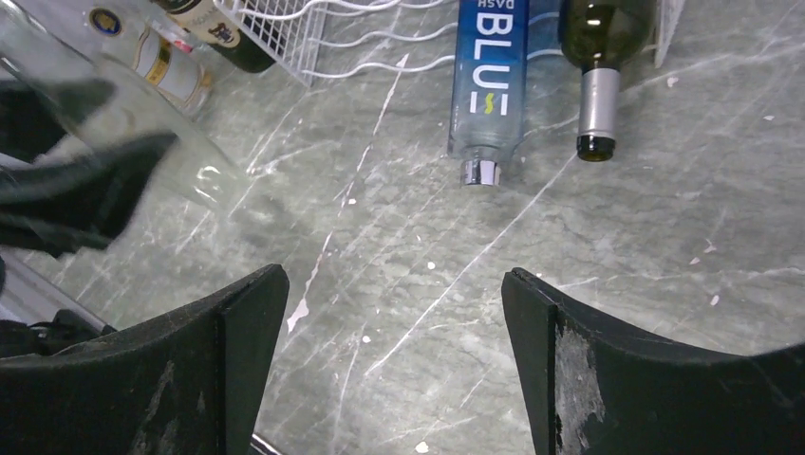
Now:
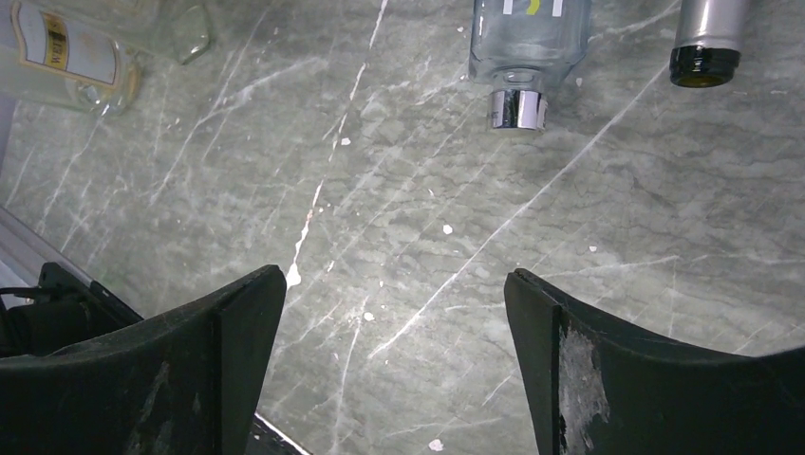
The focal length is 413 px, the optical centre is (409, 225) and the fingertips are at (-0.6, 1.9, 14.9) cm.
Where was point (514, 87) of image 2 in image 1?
[478, 159]
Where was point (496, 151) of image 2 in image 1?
[466, 207]
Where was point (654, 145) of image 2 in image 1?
[575, 201]
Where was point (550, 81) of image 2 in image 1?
[503, 157]
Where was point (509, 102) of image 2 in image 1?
[475, 168]
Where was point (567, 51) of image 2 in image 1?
[512, 136]
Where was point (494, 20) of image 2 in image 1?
[463, 118]
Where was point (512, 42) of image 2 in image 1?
[477, 130]
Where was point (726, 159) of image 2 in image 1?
[621, 210]
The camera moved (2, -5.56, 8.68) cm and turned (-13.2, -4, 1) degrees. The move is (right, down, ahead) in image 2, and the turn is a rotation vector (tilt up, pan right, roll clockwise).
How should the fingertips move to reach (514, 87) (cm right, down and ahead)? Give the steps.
Match in image 1: (478, 159)
Lens distortion: small
Corrected for the turn = (478, 159) rotated by (13.2, 4, -1) degrees = (512, 52)
Disparity in y = 52 − 87 = -35 px
Pixels from centre = 52 − 225 = -173 px
Depth = (focal length × move down − pixels from centre × move ahead) ÷ disparity = (413 × (-5.56) − (-173) × 8.68) ÷ (-35) = (-2296.28 − (-1501.64)) ÷ (-35) = -794.64 ÷ (-35) = 22.7 cm
Right of the camera = (x − centre x) × depth ÷ focal length = (514 − 409) × 22.7 ÷ 413 = 5.8 cm
Down from the camera = (y − centre y) × depth ÷ focal length = (87 − 225) × 22.7 ÷ 413 = -7.6 cm
From the fingertips = (right, down, depth) − fingertips = (5.8, -7.6, 22.7) − (-0.6, 1.9, 14.9) = (6.4, -9.5, 7.8) cm
Between the fingers? no
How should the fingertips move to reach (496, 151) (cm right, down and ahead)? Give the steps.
Match in image 1: (466, 207)
Lens distortion: small
Corrected for the turn = (466, 207) rotated by (13.2, 4, -1) degrees = (497, 107)
Disparity in y = 107 − 151 = -44 px
Pixels from centre = 107 − 225 = -118 px
Depth = (focal length × move down − pixels from centre × move ahead) ÷ disparity = (413 × (-5.56) − (-118) × 8.68) ÷ (-44) = (-2296.28 − (-1024.24)) ÷ (-44) = -1272.04 ÷ (-44) = 28.9 cm
Right of the camera = (x − centre x) × depth ÷ focal length = (496 − 409) × 28.9 ÷ 413 = 6.1 cm
Down from the camera = (y − centre y) × depth ÷ focal length = (151 − 225) × 28.9 ÷ 413 = -5.2 cm
From the fingertips = (right, down, depth) − fingertips = (6.1, -5.2, 28.9) − (-0.6, 1.9, 14.9) = (6.7, -7.1, 14.0) cm
Between the fingers? no
